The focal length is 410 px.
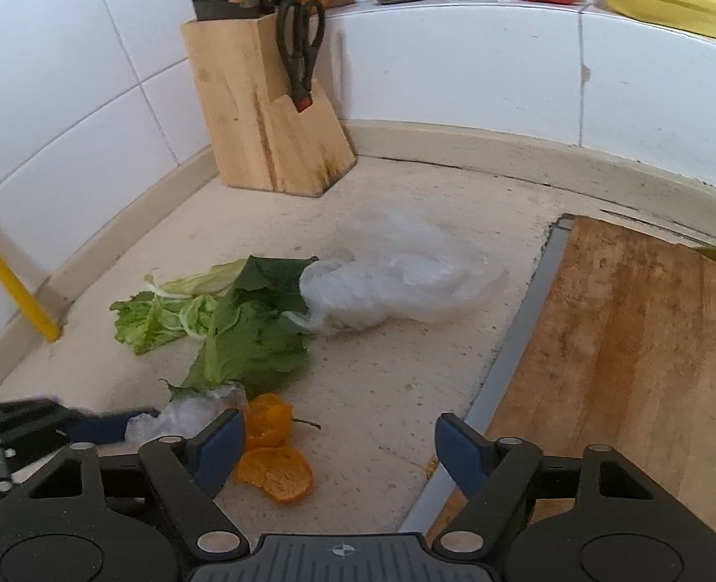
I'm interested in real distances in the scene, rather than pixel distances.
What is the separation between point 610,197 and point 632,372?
0.658ft

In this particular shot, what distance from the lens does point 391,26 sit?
34.2 cm

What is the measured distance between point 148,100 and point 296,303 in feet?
1.198

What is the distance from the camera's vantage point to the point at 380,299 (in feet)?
0.834

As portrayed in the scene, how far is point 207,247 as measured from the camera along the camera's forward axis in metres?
0.402

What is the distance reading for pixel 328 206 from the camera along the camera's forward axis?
0.401 m

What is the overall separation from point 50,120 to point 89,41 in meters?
0.103

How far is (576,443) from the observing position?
0.546 feet

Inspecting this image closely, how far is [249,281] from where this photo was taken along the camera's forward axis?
0.292 meters

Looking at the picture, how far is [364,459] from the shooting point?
21.0 cm

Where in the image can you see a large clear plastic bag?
[399, 282]

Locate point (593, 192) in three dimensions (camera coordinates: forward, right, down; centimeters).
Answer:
(32.4, 21.3, -9.3)

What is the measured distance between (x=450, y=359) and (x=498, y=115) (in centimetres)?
24.5

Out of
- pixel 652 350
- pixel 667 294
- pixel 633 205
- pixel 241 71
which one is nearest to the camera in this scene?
pixel 652 350

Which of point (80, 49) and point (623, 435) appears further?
point (80, 49)

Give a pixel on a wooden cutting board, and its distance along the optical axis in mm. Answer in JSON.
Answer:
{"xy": [646, 370], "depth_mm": 181}

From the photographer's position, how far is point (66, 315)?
38.8cm

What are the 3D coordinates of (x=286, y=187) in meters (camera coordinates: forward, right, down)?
(0.430, -0.076, -0.111)

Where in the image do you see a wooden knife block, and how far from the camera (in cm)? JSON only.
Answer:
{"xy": [266, 106], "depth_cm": 35.7}

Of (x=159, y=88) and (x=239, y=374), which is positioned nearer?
(x=239, y=374)
